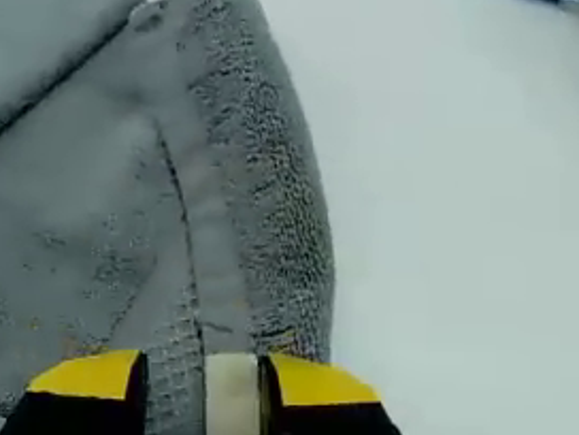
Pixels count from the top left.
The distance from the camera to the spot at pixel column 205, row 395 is 0.113 meters.
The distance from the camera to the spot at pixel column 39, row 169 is 0.152 meters.
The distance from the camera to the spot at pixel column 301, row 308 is 0.133 meters.
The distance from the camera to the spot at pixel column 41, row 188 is 0.148 meters.
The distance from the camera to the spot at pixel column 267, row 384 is 0.102 meters.
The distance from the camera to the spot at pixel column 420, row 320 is 0.147 meters.
